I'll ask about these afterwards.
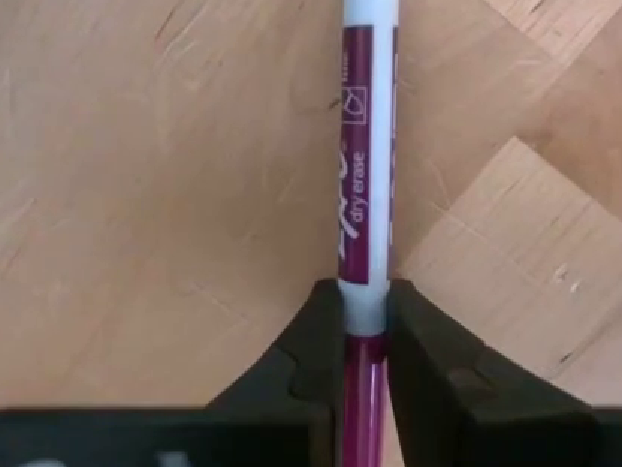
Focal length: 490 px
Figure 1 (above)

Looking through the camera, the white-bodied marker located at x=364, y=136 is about 0.09 metres away.
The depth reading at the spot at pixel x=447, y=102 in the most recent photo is 0.09 metres.
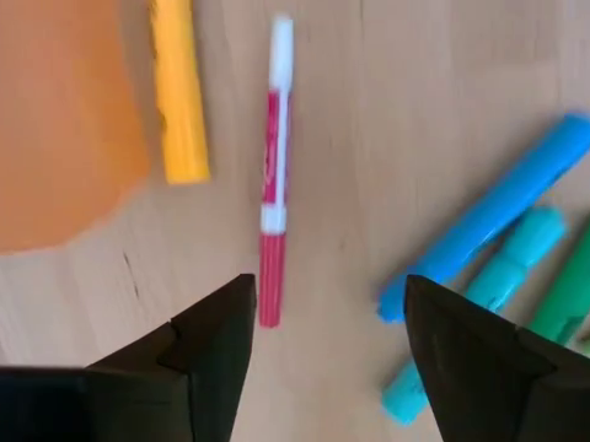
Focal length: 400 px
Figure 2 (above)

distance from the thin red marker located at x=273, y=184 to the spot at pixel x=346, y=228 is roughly 0.04 metres
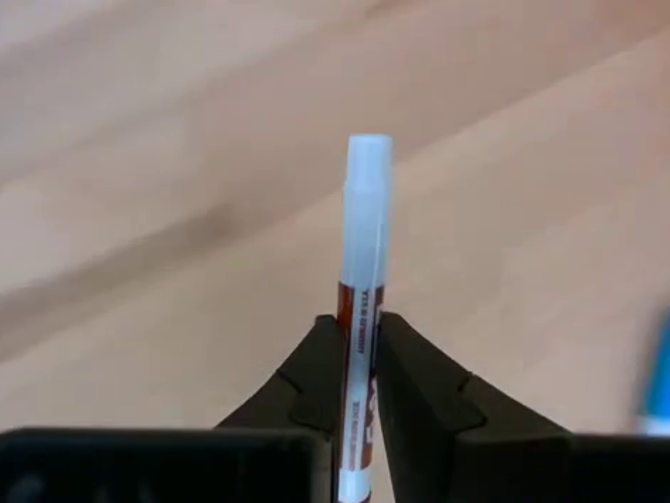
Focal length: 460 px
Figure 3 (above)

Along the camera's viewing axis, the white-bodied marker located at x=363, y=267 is 0.10 metres out.
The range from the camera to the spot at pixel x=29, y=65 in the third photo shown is 0.12 metres.
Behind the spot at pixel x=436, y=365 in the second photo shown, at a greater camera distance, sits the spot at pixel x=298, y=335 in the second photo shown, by 0.11 metres.
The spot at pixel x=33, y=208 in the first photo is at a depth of 0.10 metres.
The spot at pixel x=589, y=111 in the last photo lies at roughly 0.18 metres from the camera.
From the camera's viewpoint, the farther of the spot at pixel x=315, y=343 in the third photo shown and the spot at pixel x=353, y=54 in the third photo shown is the spot at pixel x=353, y=54 in the third photo shown.
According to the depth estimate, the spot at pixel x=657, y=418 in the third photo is 0.19 metres from the camera.
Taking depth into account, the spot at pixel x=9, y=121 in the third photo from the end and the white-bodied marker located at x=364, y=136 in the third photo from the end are 0.07 metres apart.
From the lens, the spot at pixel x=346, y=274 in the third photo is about 0.10 metres away.
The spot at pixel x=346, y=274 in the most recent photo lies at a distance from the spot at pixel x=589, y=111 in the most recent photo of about 0.13 metres.
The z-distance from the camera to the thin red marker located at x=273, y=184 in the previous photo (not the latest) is 0.17 metres.
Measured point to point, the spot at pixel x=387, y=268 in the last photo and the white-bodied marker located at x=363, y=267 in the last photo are 0.07 metres apart.
